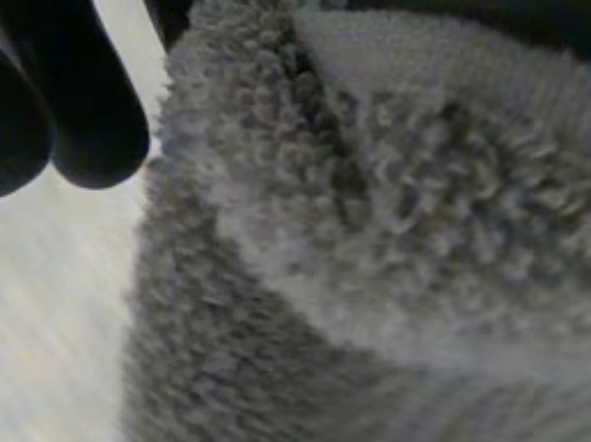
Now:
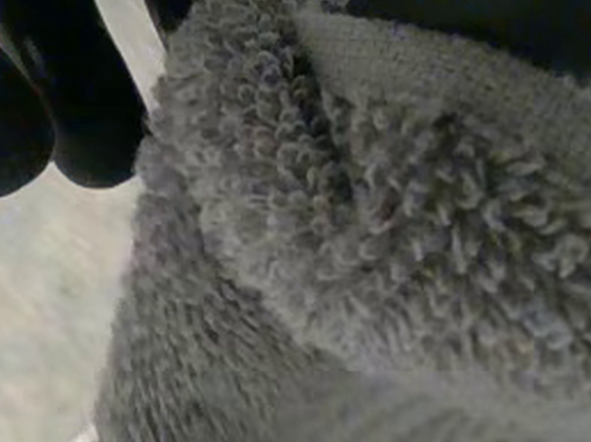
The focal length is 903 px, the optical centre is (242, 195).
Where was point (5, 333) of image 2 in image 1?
[33, 373]
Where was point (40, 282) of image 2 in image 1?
[70, 317]
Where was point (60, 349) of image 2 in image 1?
[93, 390]
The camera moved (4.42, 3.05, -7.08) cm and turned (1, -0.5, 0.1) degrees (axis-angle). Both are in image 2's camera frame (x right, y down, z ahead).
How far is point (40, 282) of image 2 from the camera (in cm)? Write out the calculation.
Same point in image 1: (70, 317)
Lens distortion: small
Corrected for the turn = (70, 317) rotated by (-1, 0.5, -0.1) degrees = (78, 333)
Shift in y = 333 - 282 = 51 px
Pixels from centre = 333 - 195 = 138 px
Depth = (focal length * move down - pixels from centre * move ahead) / shift = (903 * 3.05 - 138 * (-7.08)) / 51 = (2754.15 - (-977.04)) / 51 = 3731.19 / 51 = 73.2 cm
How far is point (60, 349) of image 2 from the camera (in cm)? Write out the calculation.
Same point in image 1: (93, 390)
Lens distortion: small
Corrected for the turn = (93, 390) rotated by (-1, 0.5, -0.1) degrees = (101, 407)
Shift in y = 407 - 349 = 58 px
Pixels from centre = 407 - 195 = 212 px
Depth = (focal length * move down - pixels from centre * move ahead) / shift = (903 * 3.05 - 212 * (-7.08)) / 58 = (2754.15 - (-1500.96)) / 58 = 4255.11 / 58 = 73.4 cm
